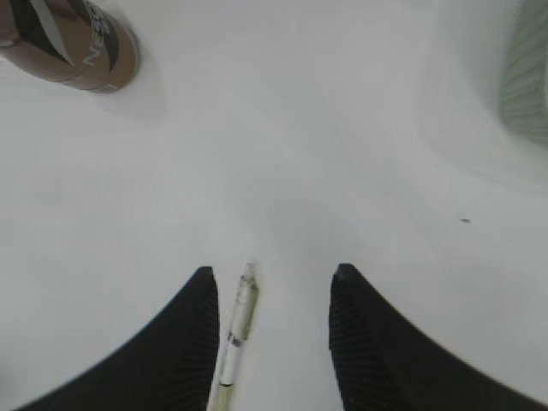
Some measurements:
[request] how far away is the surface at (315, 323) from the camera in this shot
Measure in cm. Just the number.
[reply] 31.9
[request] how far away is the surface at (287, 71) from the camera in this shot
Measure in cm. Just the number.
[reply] 30.9
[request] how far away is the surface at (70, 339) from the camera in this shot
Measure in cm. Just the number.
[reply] 35.2
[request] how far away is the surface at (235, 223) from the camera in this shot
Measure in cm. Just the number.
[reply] 32.2
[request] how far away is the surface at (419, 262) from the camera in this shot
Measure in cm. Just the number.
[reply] 30.5
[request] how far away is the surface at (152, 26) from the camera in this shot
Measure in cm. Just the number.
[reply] 32.2
